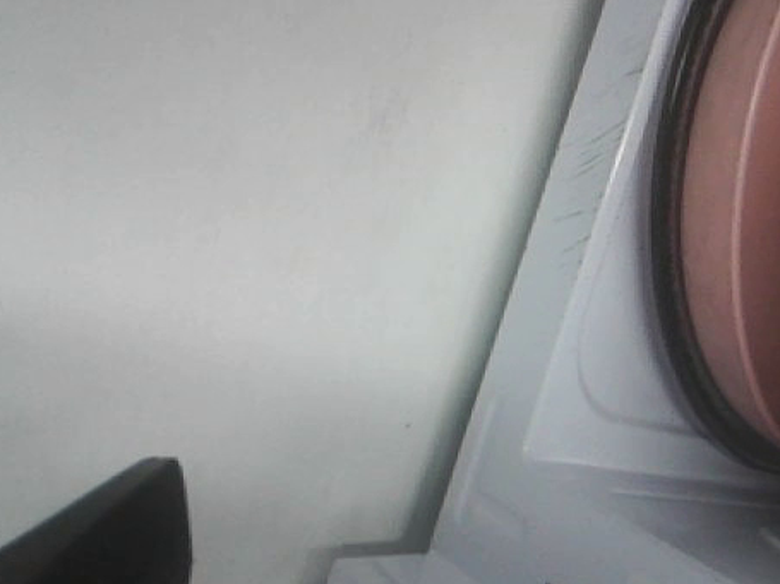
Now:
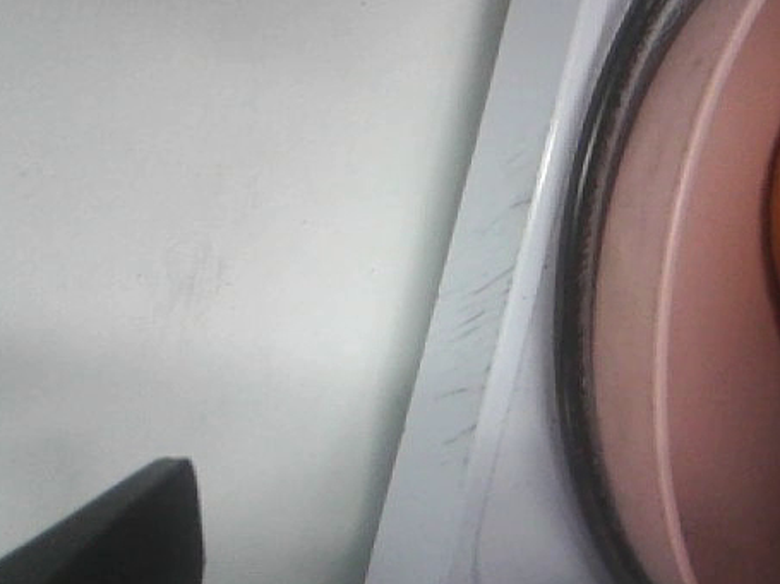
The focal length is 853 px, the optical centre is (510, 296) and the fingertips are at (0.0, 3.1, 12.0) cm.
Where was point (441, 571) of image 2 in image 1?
[558, 338]
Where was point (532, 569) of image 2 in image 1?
[619, 366]
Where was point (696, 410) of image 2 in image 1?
[759, 272]
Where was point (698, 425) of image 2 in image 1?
[760, 285]
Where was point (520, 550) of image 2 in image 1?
[612, 348]
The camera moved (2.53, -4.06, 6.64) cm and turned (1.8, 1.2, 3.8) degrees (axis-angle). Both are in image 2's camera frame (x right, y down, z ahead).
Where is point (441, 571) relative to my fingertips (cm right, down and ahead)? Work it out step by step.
In image 1: (558, 338)
Lens distortion: small
Without the rotation = (558, 338) rotated by (-1.8, -1.2, -3.8) degrees = (544, 362)
Parallax in y = 362 - 571 = -209 px
Pixels from centre = 362 - 296 = 66 px
Depth = (focal length * move down - pixels from centre * move ahead) / parallax = (853 * (-4.06) - 66 * 6.64) / (-209) = (-3463.18 - 438.24) / (-209) = -3901.42 / (-209) = 18.7 cm
Right of the camera = (x - centre x) * depth / focal length = (441 - 510) * 18.7 / 853 = -1.5 cm
Down from the camera = (y - centre y) * depth / focal length = (571 - 296) * 18.7 / 853 = 6.0 cm
Offset = (right, down, depth) - fingertips = (-1.5, 6.0, 18.7) - (0.0, 3.1, 12.0) = (-1.5, 2.9, 6.7) cm
Between the fingers? no
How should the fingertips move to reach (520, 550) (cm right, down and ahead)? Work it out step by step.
In image 1: (612, 348)
Lens distortion: small
Without the rotation = (612, 348) rotated by (-1.8, -1.2, -3.8) degrees = (598, 368)
Parallax in y = 368 - 550 = -182 px
Pixels from centre = 368 - 296 = 72 px
Depth = (focal length * move down - pixels from centre * move ahead) / parallax = (853 * (-4.06) - 72 * 6.64) / (-182) = (-3463.18 - 478.08) / (-182) = -3941.26 / (-182) = 21.7 cm
Right of the camera = (x - centre x) * depth / focal length = (520 - 510) * 21.7 / 853 = 0.3 cm
Down from the camera = (y - centre y) * depth / focal length = (550 - 296) * 21.7 / 853 = 6.5 cm
Offset = (right, down, depth) - fingertips = (0.3, 6.5, 21.7) - (0.0, 3.1, 12.0) = (0.3, 3.4, 9.7) cm
Between the fingers? no
